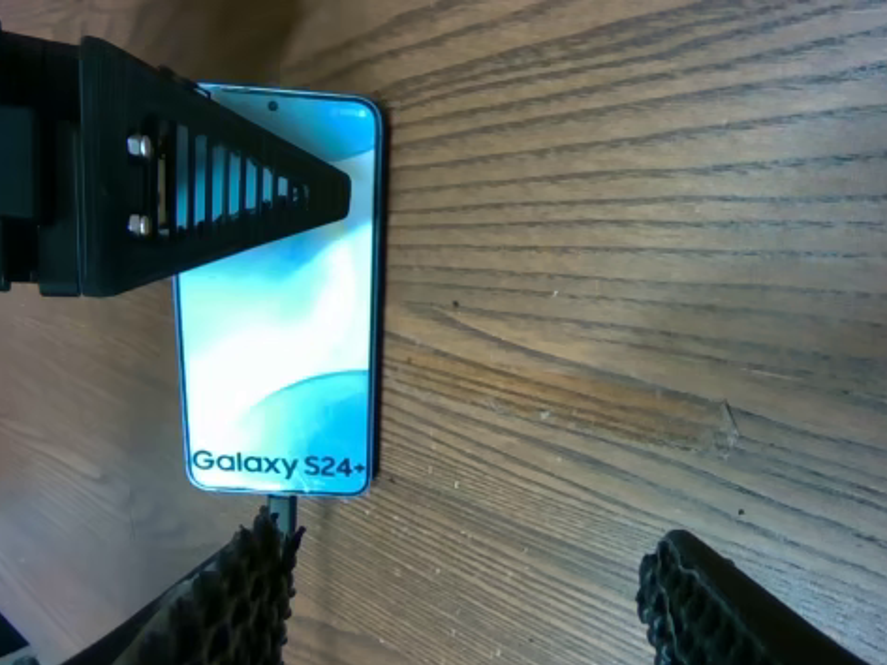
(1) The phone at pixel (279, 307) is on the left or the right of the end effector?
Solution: Left
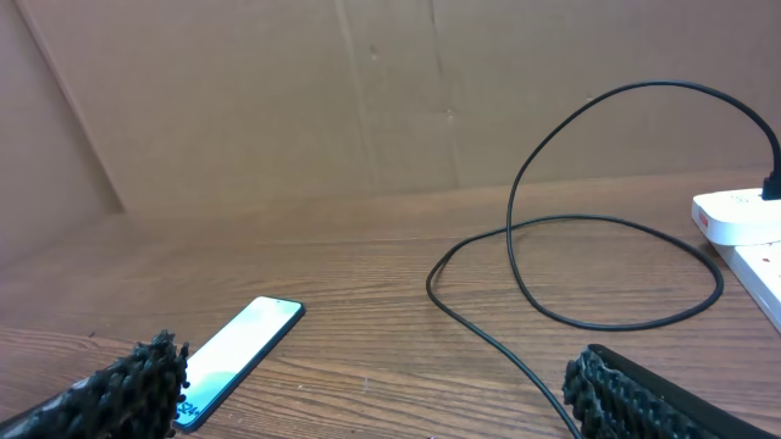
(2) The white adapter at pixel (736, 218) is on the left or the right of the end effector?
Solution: Right
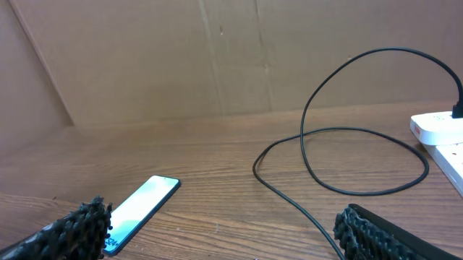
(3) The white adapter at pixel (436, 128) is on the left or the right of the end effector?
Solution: Right
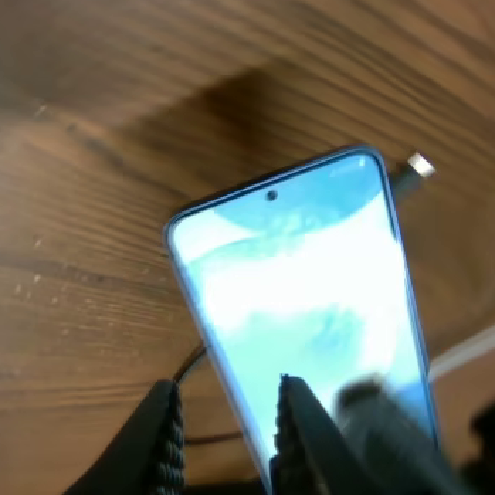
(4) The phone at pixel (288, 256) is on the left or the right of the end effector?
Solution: Right
